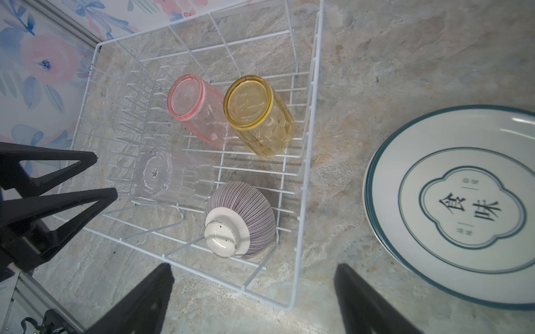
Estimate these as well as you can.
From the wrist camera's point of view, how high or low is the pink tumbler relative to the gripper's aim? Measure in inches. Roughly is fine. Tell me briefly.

Should be 2 in up.

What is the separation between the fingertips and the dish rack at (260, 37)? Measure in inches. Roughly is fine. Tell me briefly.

14 in away.

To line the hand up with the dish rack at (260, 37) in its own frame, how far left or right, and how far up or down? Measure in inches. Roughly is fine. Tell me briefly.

Shift 1 in right and 5 in up.

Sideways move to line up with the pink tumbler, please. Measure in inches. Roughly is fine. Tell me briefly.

My estimate is 3 in left.

